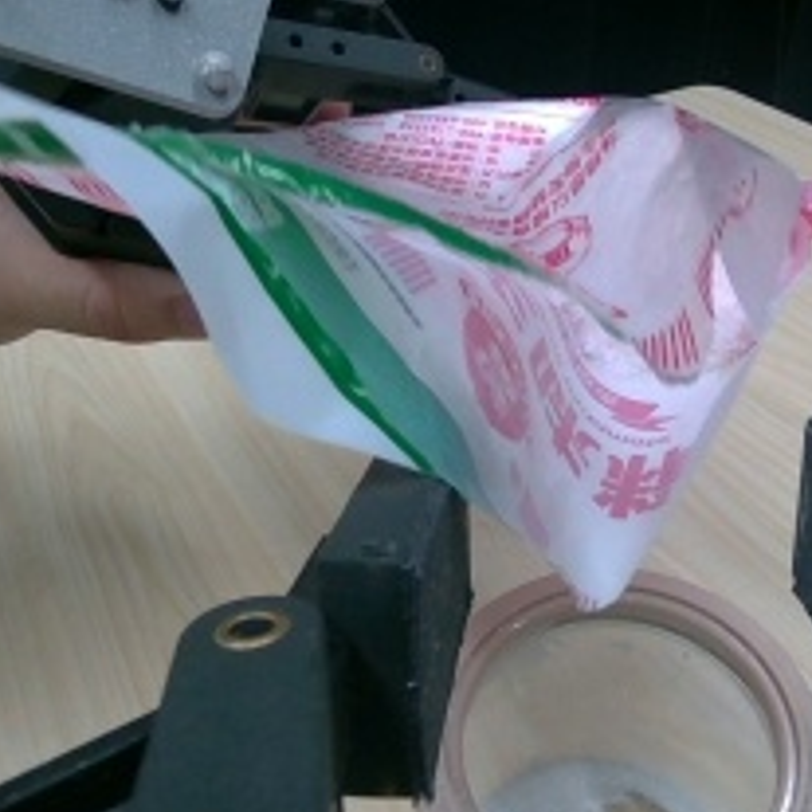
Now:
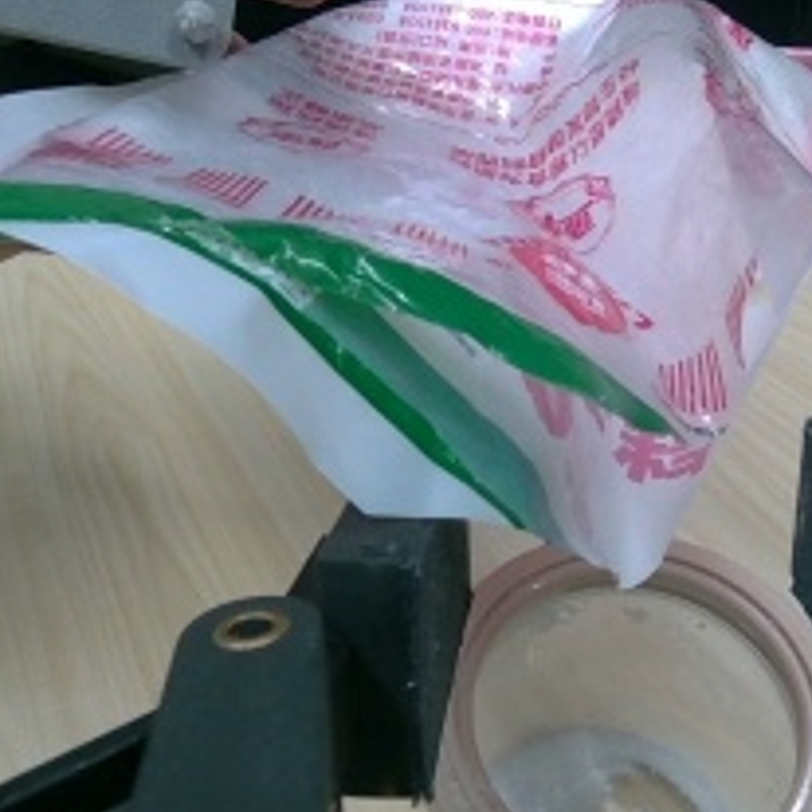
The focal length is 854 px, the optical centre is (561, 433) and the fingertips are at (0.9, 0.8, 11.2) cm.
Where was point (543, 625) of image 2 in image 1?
[532, 660]
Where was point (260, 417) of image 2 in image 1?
[259, 460]
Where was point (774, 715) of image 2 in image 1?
[757, 740]
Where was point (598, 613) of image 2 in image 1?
[585, 647]
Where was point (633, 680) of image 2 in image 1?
[624, 711]
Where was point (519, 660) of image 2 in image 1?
[510, 695]
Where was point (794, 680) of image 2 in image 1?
[772, 705]
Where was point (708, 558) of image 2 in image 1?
[687, 590]
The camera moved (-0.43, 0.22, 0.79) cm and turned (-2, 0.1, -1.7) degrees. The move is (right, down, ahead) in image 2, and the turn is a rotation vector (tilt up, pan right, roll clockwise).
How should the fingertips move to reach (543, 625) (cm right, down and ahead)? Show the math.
In image 1: (532, 660)
Lens distortion: small
Without the rotation = (532, 660) rotated by (2, -0.1, 1.7) degrees = (525, 627)
Disparity in x = 525 - 543 = -18 px
Pixels from centre = 525 - 561 = -36 px
Depth = (focal length * move right - pixels from centre * move ahead) / disparity = (854 * (-0.43) - (-36) * 0.79) / (-18) = (-367.22 - (-28.44)) / (-18) = -338.78 / (-18) = 18.8 cm
Right of the camera = (x - centre x) * depth / focal length = (543 - 561) * 18.8 / 854 = -0.4 cm
Down from the camera = (y - centre y) * depth / focal length = (625 - 433) * 18.8 / 854 = 4.2 cm
Offset = (right, down, depth) - fingertips = (-0.4, 4.2, 18.8) - (0.9, 0.8, 11.2) = (-1.3, 3.4, 7.6) cm
Between the fingers? no
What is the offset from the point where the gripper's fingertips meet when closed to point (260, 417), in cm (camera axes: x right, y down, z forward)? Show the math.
In image 1: (259, 460)
Lens distortion: small
Without the rotation = (259, 460) rotated by (2, -0.1, 1.7) degrees = (257, 421)
Disparity in y = 421 - 417 = 4 px, too small to triangulate
Estimated depth ≈ 33.8 cm
Right of the camera = (x - centre x) * depth / focal length = (260 - 561) * 33.8 / 854 = -11.9 cm
Down from the camera = (y - centre y) * depth / focal length = (417 - 433) * 33.8 / 854 = -0.6 cm
Offset = (right, down, depth) - fingertips = (-11.9, -0.6, 33.8) - (0.9, 0.8, 11.2) = (-12.8, -1.4, 22.6) cm
Between the fingers? no
